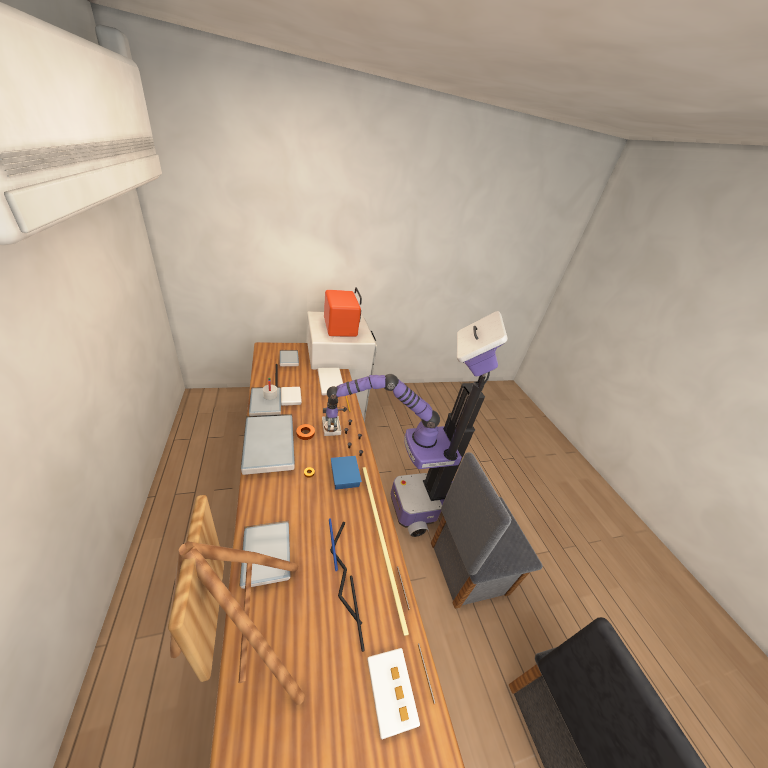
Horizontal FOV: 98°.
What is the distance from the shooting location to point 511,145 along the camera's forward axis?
2.777 metres

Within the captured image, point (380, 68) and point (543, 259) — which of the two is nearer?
point (380, 68)

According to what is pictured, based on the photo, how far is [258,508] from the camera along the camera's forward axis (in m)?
1.671

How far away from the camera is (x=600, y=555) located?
2.597m

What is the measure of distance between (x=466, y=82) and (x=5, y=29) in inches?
81.85

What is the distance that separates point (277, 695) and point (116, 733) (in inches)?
41.46

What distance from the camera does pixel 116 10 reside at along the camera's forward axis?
6.113ft

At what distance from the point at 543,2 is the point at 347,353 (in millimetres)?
2106

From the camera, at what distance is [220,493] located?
2.518 m

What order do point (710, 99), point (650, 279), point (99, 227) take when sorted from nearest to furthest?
point (710, 99) < point (99, 227) < point (650, 279)

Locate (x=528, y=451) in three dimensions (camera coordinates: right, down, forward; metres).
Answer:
(1.505, 0.703, 3.435)

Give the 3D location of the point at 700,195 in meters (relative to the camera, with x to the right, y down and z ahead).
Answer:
(2.376, -1.415, 2.476)

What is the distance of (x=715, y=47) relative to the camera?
966mm

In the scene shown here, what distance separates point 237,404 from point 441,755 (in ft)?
9.743

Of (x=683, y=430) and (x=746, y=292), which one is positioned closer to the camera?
(x=746, y=292)

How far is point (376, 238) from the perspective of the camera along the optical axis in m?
2.962

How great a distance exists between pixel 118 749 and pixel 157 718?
5.90 inches

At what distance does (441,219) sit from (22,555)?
11.030ft

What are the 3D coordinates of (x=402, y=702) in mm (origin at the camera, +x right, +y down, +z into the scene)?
(65, 1117, 1157)

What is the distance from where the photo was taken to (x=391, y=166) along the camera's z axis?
265.4cm

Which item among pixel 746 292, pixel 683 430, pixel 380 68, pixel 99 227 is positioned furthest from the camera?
pixel 683 430

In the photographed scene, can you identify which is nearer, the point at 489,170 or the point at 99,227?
the point at 99,227

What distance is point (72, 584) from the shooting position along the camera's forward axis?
1.550 m
